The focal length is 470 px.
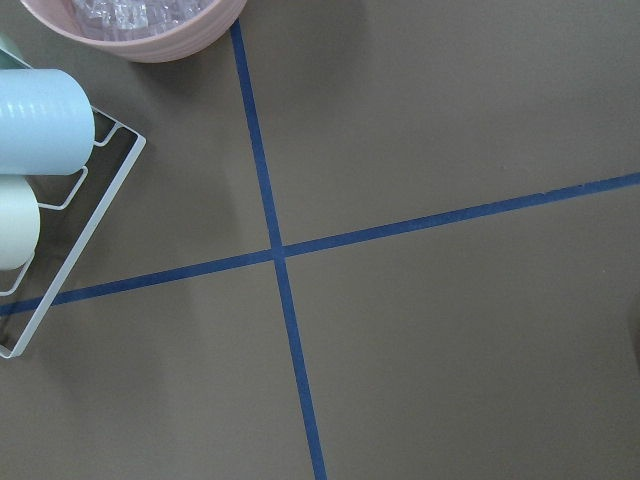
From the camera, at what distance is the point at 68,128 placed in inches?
12.39

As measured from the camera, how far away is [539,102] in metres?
0.401

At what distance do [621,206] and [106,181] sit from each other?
44.5 centimetres

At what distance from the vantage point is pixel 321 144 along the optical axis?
410mm

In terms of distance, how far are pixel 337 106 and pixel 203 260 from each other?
0.180 meters

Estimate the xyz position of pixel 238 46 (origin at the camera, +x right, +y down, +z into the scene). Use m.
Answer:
(-0.074, -0.177, 0.420)

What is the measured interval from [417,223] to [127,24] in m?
0.304

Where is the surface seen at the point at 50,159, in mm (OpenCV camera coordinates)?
(-184, -57, 317)

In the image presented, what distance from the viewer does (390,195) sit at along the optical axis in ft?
1.322

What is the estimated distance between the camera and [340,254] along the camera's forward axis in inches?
15.82

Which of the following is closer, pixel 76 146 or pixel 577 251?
pixel 76 146

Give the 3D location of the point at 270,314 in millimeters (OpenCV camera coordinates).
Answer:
(-43, 62, 402)

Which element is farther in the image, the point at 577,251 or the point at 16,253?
the point at 577,251

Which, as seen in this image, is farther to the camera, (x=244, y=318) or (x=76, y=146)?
(x=244, y=318)

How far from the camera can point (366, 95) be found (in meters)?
0.410

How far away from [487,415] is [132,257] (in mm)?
333

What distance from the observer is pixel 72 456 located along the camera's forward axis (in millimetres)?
404

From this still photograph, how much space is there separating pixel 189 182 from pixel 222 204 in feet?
0.119

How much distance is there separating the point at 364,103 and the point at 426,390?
25.3cm

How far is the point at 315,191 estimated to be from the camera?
0.407m

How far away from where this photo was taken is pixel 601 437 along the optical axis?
1.245 ft
